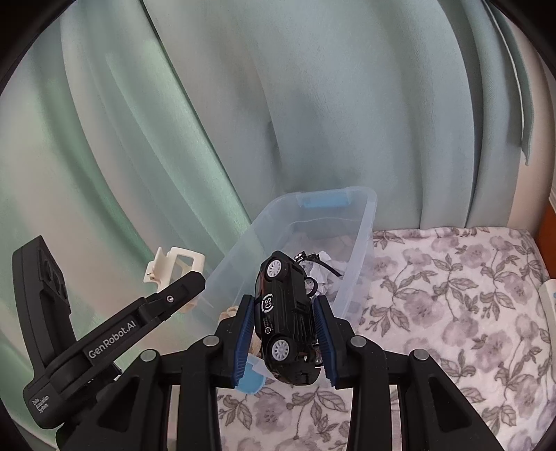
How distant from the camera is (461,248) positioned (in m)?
0.307

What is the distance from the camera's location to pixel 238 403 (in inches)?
10.82

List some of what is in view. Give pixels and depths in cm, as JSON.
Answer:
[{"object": "grey-floral bedcover", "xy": [452, 312], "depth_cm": 24.1}]

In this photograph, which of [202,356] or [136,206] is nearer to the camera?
[202,356]

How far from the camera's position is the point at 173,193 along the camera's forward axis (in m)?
0.360

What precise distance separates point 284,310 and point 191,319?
210 mm

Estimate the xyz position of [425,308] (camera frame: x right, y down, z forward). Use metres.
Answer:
(0.230, 0.102, 0.273)

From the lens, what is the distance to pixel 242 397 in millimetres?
282

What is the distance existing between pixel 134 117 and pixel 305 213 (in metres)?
0.388

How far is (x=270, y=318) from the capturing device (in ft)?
0.303

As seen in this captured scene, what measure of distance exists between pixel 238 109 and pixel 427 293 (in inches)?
17.78

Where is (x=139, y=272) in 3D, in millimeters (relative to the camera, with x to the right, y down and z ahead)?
(-218, 44, 274)

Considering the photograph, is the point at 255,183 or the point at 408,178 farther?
the point at 255,183

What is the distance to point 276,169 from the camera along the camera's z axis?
39.9 centimetres

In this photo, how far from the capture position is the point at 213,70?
0.261m

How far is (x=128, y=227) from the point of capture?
269mm

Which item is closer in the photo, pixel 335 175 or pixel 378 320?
pixel 378 320

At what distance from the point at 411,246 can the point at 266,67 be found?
0.414 meters
